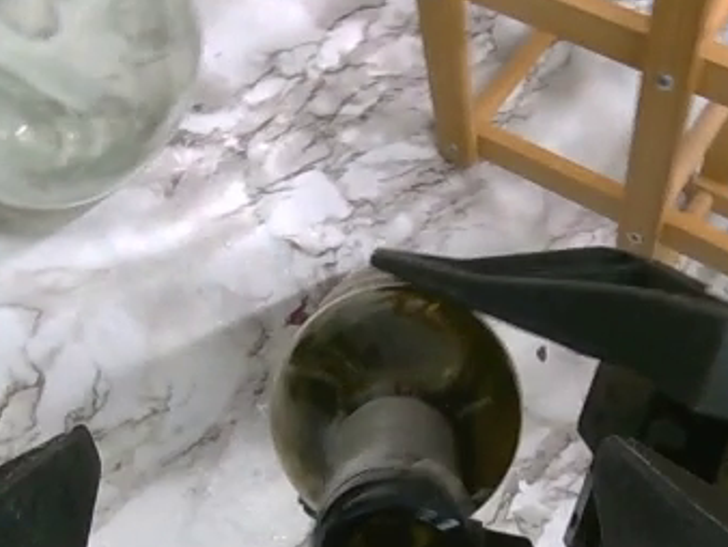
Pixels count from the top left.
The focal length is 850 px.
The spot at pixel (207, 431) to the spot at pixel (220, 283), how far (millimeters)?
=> The distance is about 70 millimeters.
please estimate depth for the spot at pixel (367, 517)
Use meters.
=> Estimated at 0.138 meters.
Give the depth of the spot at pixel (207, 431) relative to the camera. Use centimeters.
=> 39.3 centimeters from the camera.
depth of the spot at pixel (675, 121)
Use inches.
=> Approximately 13.0 inches.
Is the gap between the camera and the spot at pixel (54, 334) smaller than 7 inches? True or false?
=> False
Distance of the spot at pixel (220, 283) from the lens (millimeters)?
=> Its depth is about 400 millimeters.
